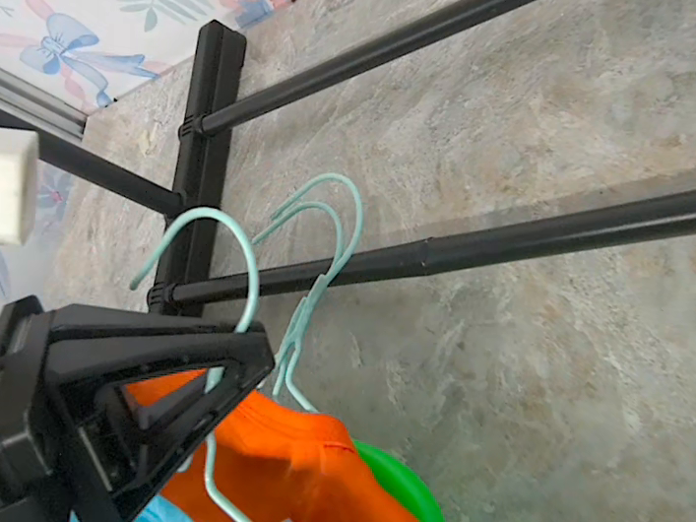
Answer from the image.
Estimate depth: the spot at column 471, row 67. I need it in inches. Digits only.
18.2
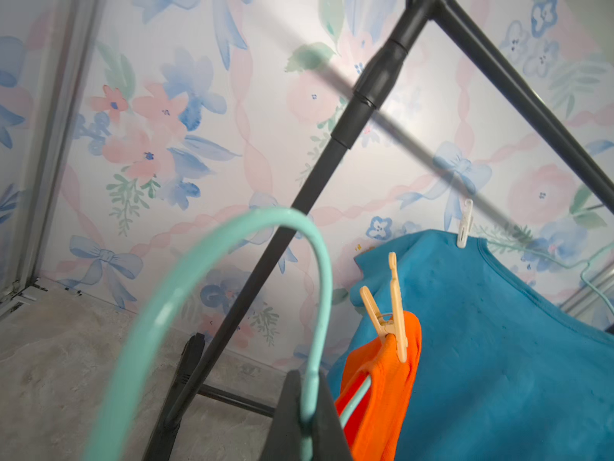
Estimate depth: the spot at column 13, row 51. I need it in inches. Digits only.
13.2
